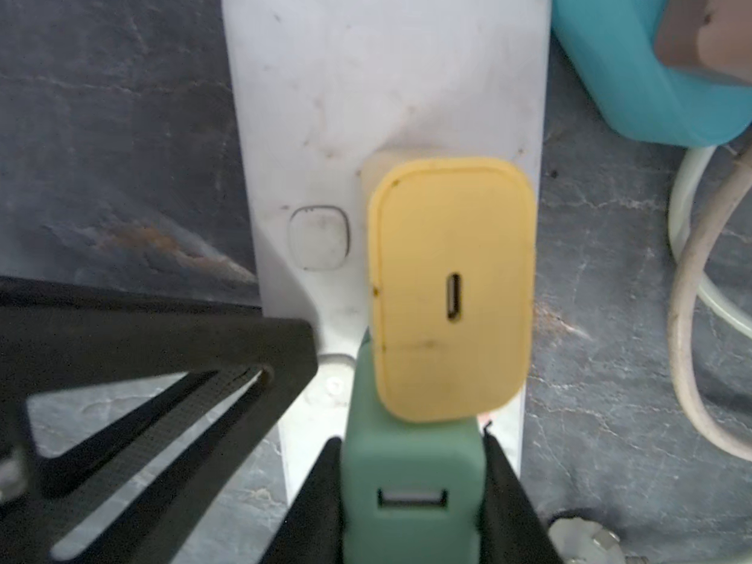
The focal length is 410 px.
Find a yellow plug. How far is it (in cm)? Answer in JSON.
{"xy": [448, 307], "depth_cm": 7.0}
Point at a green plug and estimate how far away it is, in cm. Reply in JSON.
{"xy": [409, 482], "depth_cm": 7.3}
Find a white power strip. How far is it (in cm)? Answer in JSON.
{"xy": [388, 87], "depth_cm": 9.9}
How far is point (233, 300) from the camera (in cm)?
14.2
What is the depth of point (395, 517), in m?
0.074
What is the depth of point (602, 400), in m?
0.164
